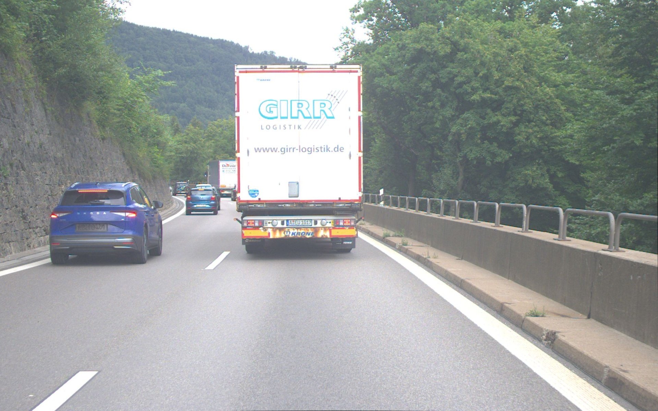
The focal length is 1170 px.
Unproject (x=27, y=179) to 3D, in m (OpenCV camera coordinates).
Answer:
(-7.02, -0.50, 27.52)

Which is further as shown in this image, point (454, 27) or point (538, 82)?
point (454, 27)

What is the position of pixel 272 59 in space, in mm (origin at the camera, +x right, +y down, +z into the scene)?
(-1046, -2744, 22801)

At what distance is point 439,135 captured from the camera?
6526 centimetres

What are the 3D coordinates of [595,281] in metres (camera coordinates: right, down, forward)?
(2.84, 0.84, 12.39)

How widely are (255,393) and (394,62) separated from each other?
57070 mm

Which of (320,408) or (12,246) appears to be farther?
(12,246)

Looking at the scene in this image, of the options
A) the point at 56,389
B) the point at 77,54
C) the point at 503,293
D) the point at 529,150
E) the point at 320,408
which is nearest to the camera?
the point at 320,408

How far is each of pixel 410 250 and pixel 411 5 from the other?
40.2 metres

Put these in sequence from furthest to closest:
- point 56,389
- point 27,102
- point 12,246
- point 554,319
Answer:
point 27,102, point 12,246, point 554,319, point 56,389

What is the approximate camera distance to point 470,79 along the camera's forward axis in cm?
5366

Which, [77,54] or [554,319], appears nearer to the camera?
[554,319]

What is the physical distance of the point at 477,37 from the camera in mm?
54313

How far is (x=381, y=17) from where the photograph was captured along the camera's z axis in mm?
69987

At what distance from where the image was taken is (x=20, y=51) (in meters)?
29.8

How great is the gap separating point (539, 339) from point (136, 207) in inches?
452

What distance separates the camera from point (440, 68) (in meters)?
54.2

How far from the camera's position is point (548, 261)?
49.0ft

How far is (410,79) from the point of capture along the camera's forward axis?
215ft

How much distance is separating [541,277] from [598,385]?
6.50m

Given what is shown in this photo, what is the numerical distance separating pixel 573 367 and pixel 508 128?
4427 cm

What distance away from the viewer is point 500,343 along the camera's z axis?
11205mm

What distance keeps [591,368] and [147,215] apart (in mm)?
13750
